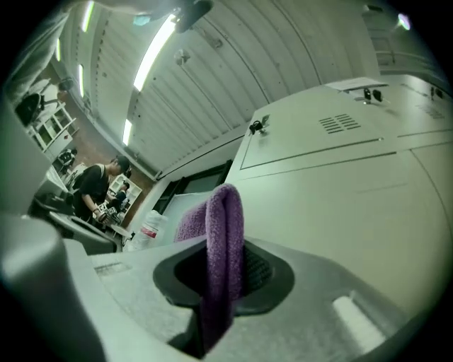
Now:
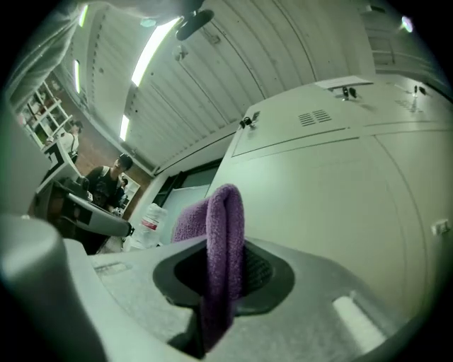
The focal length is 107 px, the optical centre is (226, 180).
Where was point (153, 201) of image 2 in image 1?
[154, 206]
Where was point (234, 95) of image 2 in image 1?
[237, 100]
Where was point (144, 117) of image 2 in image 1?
[146, 121]
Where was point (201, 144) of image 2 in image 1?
[204, 150]
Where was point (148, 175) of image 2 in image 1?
[151, 180]
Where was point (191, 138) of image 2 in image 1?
[194, 144]
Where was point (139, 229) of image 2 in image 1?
[138, 236]
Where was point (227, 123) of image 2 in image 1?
[230, 128]
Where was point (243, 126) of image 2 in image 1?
[252, 132]
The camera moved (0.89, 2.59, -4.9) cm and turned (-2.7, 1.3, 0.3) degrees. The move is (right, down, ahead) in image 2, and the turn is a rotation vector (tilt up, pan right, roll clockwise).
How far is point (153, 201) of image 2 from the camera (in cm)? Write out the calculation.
Match in image 1: (154, 206)
Lens distortion: too large to triangulate
Estimated depth ≈ 319.3 cm
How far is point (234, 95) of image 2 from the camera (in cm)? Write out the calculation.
Match in image 1: (237, 100)
Lens distortion: too large to triangulate
Estimated depth ≈ 133.0 cm
